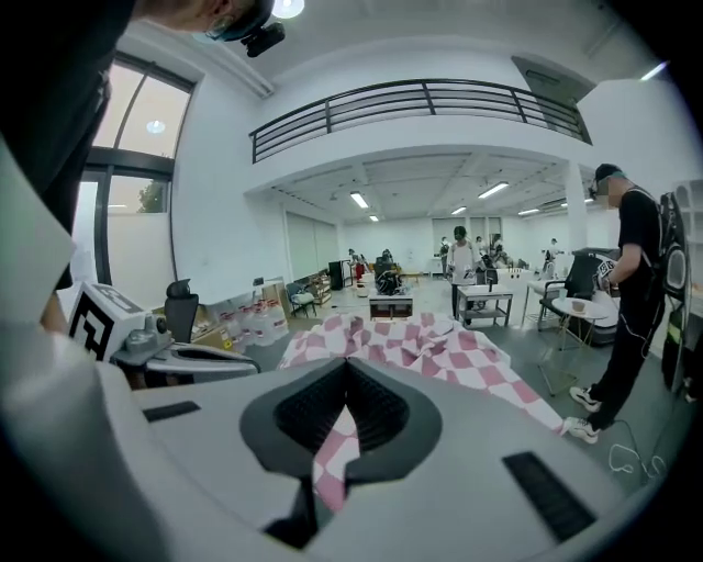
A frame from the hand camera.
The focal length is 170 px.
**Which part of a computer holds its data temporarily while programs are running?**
RAM

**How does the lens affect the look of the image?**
It gives a strongly curved fisheye view with dark corners.

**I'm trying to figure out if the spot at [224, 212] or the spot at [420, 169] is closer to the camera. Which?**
the spot at [224, 212]

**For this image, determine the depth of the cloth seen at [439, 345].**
0.52 m

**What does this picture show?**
A wide fisheye view over a gripper's jaws shows a pink and white checked cloth in a large white-walled workspace with people, tables and chairs, beneath a railed upper level.

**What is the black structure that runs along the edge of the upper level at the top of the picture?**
It is a metal railing with horizontal bars.

